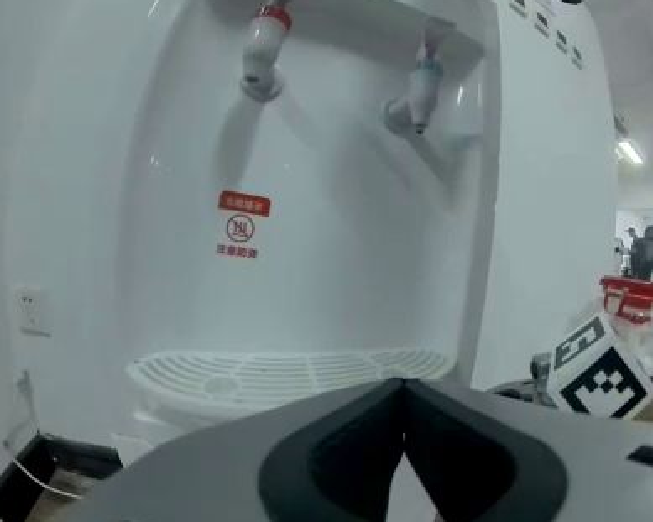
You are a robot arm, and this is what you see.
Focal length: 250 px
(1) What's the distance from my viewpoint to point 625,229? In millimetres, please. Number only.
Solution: 3117
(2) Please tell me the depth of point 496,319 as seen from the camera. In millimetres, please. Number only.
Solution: 544
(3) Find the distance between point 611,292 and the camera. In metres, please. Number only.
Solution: 0.291
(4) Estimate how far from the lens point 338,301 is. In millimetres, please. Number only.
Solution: 194
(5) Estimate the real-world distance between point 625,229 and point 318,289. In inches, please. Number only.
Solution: 281.2
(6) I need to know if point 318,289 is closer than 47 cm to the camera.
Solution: yes
